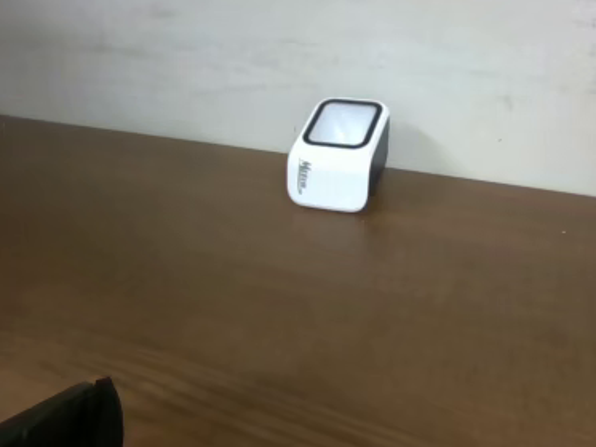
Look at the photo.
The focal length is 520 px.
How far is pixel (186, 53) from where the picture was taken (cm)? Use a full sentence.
Measured from the camera, pixel (186, 53) is 72.1 centimetres away.
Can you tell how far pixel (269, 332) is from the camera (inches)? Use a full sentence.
Pixel (269, 332) appears at a camera distance of 15.3 inches.
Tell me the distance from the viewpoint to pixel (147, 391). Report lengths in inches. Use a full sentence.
Pixel (147, 391) lies at roughly 13.6 inches from the camera.
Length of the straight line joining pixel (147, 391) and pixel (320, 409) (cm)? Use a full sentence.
The Euclidean distance from pixel (147, 391) to pixel (320, 409) measures 11.3 centimetres.
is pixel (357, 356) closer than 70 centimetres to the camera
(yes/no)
yes
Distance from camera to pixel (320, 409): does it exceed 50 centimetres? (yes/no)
no
